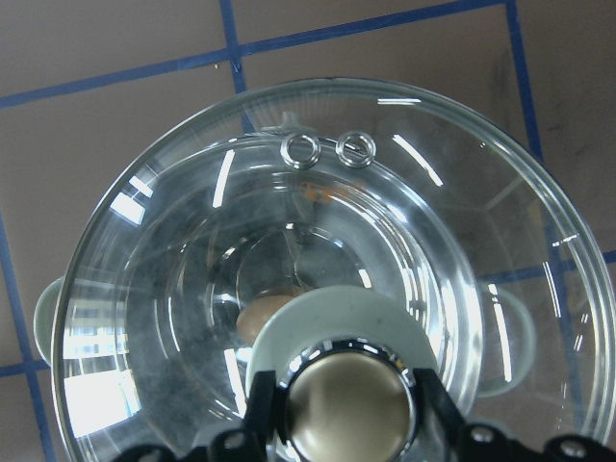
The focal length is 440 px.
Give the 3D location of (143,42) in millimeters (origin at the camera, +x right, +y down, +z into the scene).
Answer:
(-148, -161, 386)

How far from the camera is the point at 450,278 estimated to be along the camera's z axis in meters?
0.26

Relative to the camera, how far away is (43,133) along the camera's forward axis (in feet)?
1.28

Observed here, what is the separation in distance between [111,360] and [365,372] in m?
0.14

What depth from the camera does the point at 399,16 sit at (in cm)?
38.1

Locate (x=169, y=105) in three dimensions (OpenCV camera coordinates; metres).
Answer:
(-0.126, -0.107, 0.387)

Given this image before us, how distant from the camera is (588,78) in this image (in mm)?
380

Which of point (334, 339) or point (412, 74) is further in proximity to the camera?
point (412, 74)

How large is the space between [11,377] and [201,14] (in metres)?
0.37

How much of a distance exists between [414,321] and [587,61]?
0.34m

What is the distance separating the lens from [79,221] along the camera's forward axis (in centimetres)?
39.3

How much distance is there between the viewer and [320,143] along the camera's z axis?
0.21 m

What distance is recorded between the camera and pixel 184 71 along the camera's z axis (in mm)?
386

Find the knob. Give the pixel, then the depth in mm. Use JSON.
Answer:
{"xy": [351, 403], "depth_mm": 137}

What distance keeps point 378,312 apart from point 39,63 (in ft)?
1.28

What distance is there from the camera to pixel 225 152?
0.21 m

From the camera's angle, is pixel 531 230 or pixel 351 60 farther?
pixel 351 60

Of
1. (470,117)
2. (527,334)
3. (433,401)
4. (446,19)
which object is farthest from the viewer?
(446,19)
